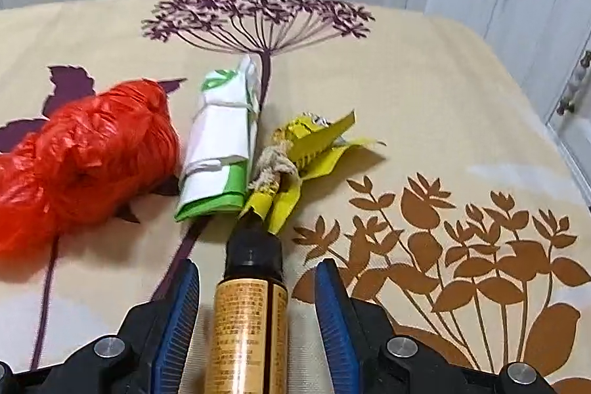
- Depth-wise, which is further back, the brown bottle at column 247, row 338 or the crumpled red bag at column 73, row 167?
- The crumpled red bag.
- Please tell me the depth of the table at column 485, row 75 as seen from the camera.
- 24.4 centimetres.
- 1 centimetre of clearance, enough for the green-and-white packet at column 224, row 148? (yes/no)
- No.
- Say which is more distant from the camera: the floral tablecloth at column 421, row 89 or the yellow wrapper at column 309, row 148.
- The floral tablecloth.
